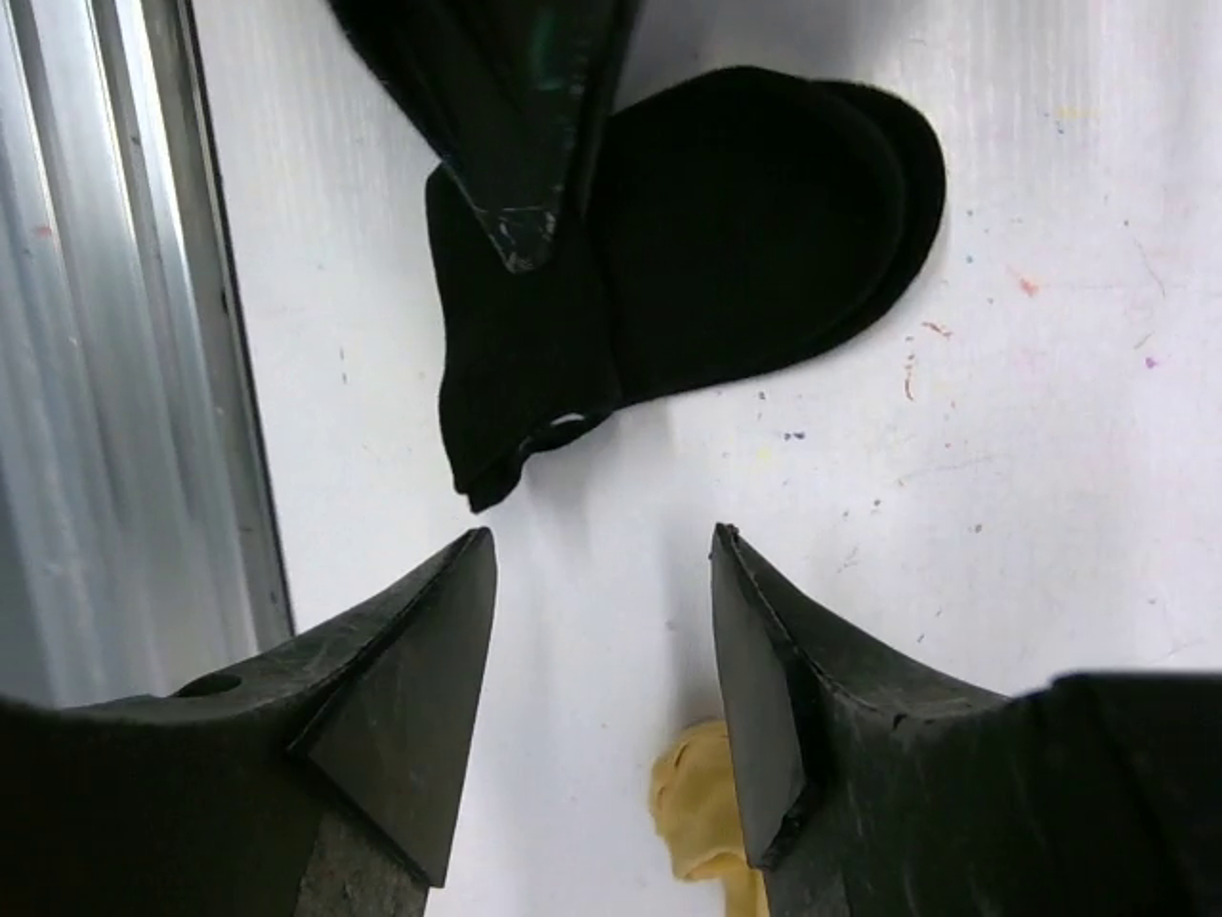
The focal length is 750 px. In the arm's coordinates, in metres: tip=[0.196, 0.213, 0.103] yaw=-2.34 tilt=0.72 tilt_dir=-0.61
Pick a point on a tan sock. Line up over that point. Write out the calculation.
Tan sock: at (694, 803)
Going straight down, the gripper lands at: (655, 462)
Offset right in the picture: about 0.014 m
Offset up in the picture: about -0.112 m
Picture right, in the arm's axes = (cos(yaw), sin(yaw)) = (cos(-2.34), sin(-2.34)) = (-0.696, -0.718)
Picture up, in the arm's axes = (-sin(yaw), cos(yaw)) = (0.718, -0.696)
Move = offset right * picture right + offset up * picture up = 0.014 * (-0.696, -0.718) + (-0.112) * (0.718, -0.696) = (-0.090, 0.068) m
Goal = tip + move = (0.196, 0.213) + (-0.090, 0.068) = (0.106, 0.281) m
Distance to move = sqrt((-0.090)^2 + 0.068^2) = 0.113 m
Lined up before moving (within 0.02 m)? 0.113 >= 0.02, so no
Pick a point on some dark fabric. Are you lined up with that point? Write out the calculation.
Dark fabric: at (766, 211)
Going straight down, the gripper lands at: (655, 462)
Offset right in the picture: about 0.033 m
Offset up in the picture: about 0.077 m
Picture right, in the arm's axes = (cos(yaw), sin(yaw)) = (cos(-2.34), sin(-2.34)) = (-0.696, -0.718)
Picture up, in the arm's axes = (-sin(yaw), cos(yaw)) = (0.718, -0.696)
Move = offset right * picture right + offset up * picture up = 0.033 * (-0.696, -0.718) + 0.077 * (0.718, -0.696) = (0.032, -0.077) m
Goal = tip + move = (0.196, 0.213) + (0.032, -0.077) = (0.228, 0.136) m
Distance to move = sqrt(0.032^2 + (-0.077)^2) = 0.083 m
Lined up (within 0.02 m)? 0.083 >= 0.02, so no
